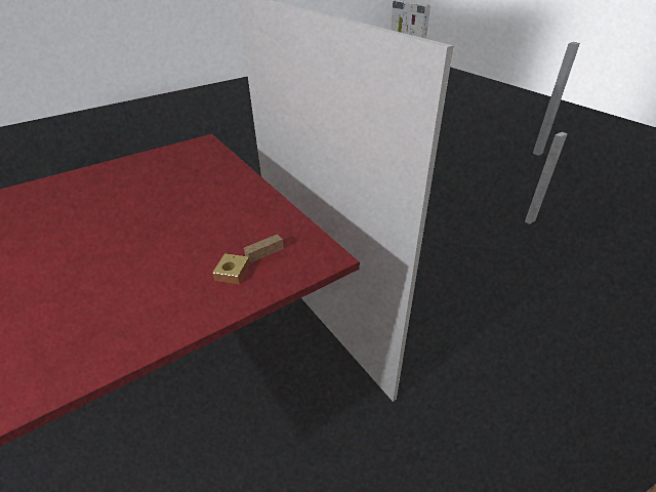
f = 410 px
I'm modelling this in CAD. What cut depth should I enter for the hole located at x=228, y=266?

Roughly 2.0 cm

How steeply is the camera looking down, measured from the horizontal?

Roughly 39°

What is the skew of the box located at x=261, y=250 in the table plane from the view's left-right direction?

Roughly 35°

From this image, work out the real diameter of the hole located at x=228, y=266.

Roughly 3.4 cm

